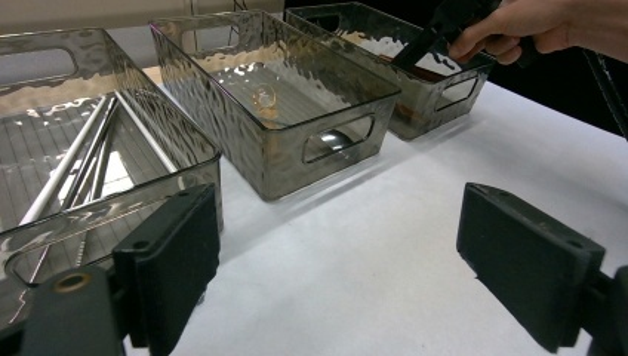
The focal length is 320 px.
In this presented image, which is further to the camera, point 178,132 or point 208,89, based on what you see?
point 208,89

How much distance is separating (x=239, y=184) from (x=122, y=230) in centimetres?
9.9

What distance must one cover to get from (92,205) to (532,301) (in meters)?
0.186

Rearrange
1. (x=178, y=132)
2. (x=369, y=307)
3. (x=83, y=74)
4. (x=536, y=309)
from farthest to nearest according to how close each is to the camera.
(x=83, y=74) → (x=178, y=132) → (x=369, y=307) → (x=536, y=309)

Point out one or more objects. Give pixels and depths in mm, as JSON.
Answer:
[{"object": "spoon", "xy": [331, 140], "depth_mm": 355}]

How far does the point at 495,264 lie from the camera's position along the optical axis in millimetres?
81

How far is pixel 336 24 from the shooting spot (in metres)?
0.574

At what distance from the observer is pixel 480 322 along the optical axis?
22.1 cm

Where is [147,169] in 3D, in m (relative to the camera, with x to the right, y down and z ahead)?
(-0.150, -0.007, 0.290)

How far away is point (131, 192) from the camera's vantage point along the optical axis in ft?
0.568

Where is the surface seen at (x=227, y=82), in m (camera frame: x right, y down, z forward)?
(-0.115, -0.129, 0.433)

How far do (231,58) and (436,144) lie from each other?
0.304 meters

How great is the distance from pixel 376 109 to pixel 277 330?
0.657 ft

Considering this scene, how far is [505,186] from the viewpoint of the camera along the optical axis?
0.340 m

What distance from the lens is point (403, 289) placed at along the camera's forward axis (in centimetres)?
23.3

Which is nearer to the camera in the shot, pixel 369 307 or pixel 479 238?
pixel 479 238

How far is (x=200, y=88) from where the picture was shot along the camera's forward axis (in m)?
0.308

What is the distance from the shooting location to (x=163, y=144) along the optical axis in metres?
0.300
